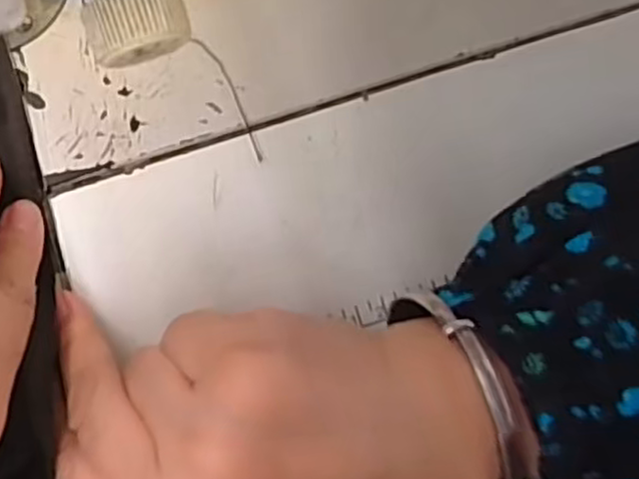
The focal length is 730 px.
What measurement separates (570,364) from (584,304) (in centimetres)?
1.7

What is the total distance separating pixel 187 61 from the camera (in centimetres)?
25.9

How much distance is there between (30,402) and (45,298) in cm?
3.6

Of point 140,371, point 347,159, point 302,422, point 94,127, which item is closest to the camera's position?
point 302,422

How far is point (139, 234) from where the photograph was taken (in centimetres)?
25.6

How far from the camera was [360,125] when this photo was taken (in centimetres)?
27.9

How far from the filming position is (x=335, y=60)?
10.85 inches

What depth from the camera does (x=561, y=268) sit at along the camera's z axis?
23.6 centimetres

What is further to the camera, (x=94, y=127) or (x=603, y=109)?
(x=603, y=109)

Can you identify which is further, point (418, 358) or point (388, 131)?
point (388, 131)

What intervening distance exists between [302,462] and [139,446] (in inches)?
1.68

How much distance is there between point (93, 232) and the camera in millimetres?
252

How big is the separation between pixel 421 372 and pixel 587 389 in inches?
1.64

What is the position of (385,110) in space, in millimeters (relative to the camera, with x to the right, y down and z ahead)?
(22, -48, 280)

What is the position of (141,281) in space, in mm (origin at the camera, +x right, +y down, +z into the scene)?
(-64, 15, 256)

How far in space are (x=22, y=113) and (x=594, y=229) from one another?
185 mm

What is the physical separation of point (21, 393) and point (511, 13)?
224 mm

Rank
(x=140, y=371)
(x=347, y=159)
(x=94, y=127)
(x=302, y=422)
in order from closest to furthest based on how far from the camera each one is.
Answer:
(x=302, y=422), (x=140, y=371), (x=94, y=127), (x=347, y=159)

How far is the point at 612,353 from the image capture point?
0.741ft

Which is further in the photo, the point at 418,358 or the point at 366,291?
the point at 366,291

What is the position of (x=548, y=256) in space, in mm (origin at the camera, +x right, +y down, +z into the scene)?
(64, 4, 240)

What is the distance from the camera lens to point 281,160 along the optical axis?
27.0 centimetres

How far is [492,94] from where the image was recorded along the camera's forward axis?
0.945 ft
